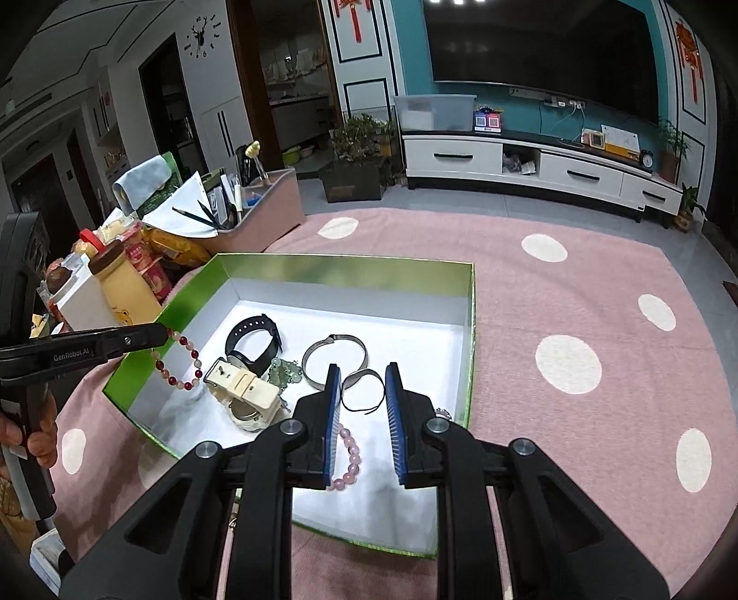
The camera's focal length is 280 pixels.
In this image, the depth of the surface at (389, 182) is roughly 1794 millimetres.
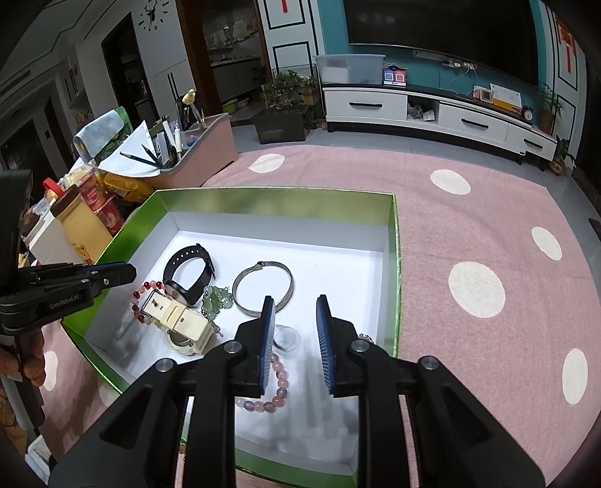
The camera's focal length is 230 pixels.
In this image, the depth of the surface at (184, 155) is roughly 338 millimetres.
